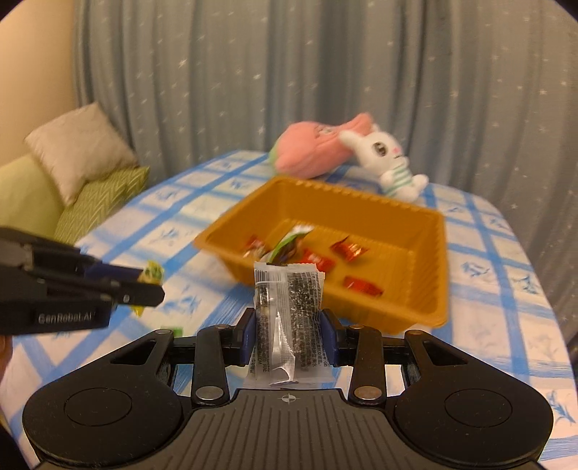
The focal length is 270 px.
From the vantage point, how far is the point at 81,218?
2.492ft

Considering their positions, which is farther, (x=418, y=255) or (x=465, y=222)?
(x=465, y=222)

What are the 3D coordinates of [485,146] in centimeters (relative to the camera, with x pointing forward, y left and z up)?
(57.6, -56.1, 29.5)

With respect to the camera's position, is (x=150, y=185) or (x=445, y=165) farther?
(x=150, y=185)

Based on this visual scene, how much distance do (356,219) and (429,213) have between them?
0.362 feet

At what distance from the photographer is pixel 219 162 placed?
71.2 centimetres

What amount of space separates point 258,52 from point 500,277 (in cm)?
83.4

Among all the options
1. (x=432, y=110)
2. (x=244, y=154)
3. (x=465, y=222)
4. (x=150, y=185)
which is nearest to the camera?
(x=465, y=222)

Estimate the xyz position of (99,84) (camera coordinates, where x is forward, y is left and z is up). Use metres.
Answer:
(0.896, 0.928, 0.815)

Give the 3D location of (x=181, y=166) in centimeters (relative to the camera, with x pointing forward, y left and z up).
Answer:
(99.9, 43.1, 33.8)

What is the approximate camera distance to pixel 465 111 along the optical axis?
537mm

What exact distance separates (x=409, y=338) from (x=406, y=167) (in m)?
0.491

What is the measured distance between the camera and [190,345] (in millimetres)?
83

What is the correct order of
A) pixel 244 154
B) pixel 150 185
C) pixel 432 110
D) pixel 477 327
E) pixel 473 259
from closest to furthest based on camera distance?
1. pixel 477 327
2. pixel 473 259
3. pixel 432 110
4. pixel 244 154
5. pixel 150 185

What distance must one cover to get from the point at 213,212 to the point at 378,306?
345mm

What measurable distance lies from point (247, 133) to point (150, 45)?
2.073 feet

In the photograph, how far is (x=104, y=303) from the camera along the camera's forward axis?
4.30 inches

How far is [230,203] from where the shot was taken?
49.9cm

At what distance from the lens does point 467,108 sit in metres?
0.536

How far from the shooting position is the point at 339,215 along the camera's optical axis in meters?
0.406

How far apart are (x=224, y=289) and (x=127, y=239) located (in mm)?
220

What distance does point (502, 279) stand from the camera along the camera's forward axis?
325mm
